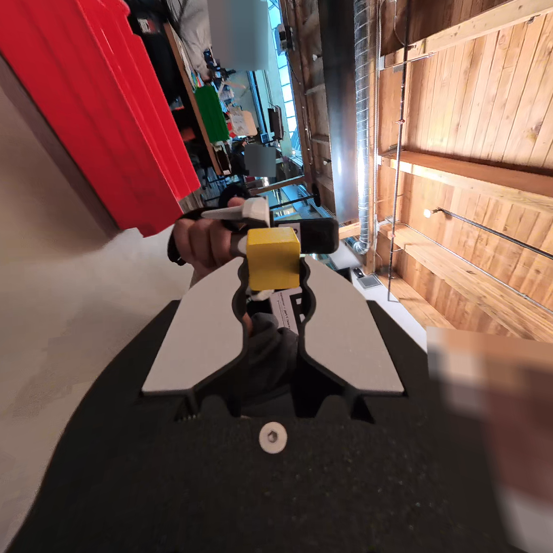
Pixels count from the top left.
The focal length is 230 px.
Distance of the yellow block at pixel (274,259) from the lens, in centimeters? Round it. 13 cm.
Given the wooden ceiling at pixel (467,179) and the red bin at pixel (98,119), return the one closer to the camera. The red bin.
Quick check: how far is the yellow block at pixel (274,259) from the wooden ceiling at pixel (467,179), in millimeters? 3224 mm.
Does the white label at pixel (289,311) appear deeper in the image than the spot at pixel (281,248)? Yes.
